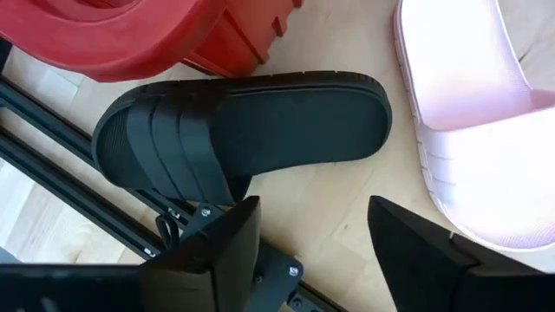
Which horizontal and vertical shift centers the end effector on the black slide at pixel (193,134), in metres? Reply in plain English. The in-plane displacement between the gripper axis and the black slide at pixel (193,134) amounts to 0.070 meters to the left and 0.005 meters up.
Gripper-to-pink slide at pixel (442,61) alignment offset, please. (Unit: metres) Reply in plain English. The end effector points straight at the pink slide at pixel (442,61) after shifting 0.125 meters to the right and 0.053 meters up.
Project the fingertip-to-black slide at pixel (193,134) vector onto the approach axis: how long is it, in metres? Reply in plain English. Ignoring sideways offset, the black slide at pixel (193,134) is ahead of the fingertips along the gripper's pointing direction by 0.090 meters.
